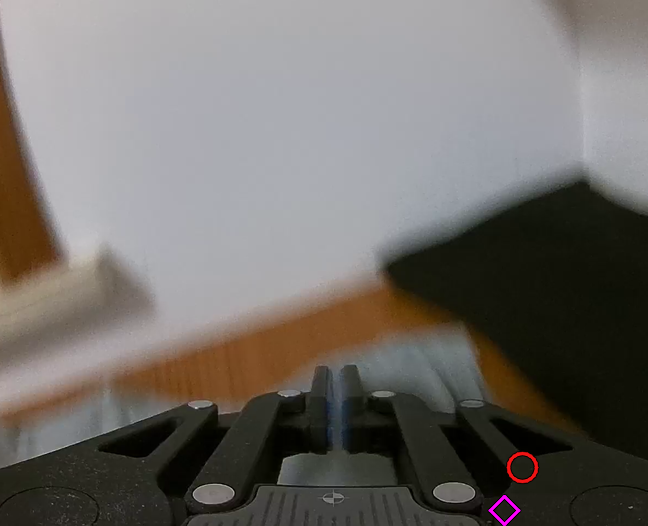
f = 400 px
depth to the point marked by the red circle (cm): 5.9
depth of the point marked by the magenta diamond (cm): 4.9
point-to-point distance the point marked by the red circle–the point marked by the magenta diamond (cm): 1.2
